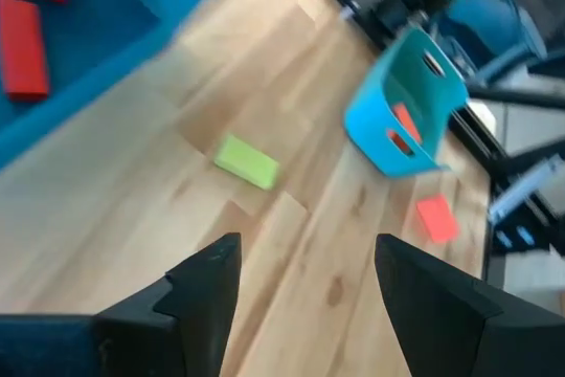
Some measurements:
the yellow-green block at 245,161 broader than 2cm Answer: Yes
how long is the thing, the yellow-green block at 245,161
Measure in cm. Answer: Roughly 6.1cm.
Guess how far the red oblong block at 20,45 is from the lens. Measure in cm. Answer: 24.2cm from the camera.
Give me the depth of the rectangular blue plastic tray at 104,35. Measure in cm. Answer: About 29.6cm.
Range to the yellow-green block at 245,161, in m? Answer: The depth is 0.329m.
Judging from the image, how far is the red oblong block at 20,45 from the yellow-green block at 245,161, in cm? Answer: They're about 19.2cm apart.
